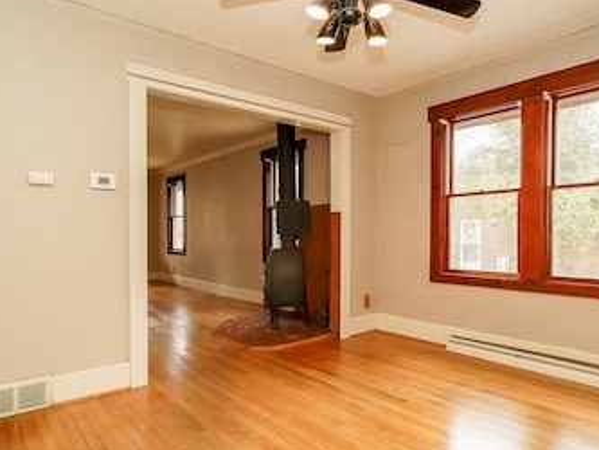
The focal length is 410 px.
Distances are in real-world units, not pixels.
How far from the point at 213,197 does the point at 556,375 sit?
21.2 feet

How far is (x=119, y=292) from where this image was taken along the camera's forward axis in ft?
9.78

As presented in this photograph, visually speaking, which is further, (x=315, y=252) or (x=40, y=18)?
(x=315, y=252)

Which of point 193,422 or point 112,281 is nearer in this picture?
point 193,422

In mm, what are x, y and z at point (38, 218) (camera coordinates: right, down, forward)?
(-1625, -30, 2716)

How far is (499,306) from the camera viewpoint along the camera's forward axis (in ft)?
11.5

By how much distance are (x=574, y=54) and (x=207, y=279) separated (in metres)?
6.84

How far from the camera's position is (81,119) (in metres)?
2.87

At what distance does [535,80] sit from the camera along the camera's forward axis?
3.29 meters

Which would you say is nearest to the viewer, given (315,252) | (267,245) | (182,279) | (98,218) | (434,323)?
(98,218)

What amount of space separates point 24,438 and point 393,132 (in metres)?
4.01

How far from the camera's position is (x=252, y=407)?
8.46 ft

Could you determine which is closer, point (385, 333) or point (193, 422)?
point (193, 422)

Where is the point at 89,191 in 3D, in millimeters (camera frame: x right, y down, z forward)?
(-1402, -216, 2890)

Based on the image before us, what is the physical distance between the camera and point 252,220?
696cm

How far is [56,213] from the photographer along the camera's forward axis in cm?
277

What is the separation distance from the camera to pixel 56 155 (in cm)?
278

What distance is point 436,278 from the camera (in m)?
4.00

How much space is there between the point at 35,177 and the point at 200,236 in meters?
5.76

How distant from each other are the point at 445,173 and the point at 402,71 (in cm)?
108

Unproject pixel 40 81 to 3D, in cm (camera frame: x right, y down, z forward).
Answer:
(-161, -89, 275)

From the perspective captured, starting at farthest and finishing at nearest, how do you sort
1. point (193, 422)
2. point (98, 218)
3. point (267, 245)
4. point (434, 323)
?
1. point (267, 245)
2. point (434, 323)
3. point (98, 218)
4. point (193, 422)

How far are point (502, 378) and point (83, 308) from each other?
10.00 feet
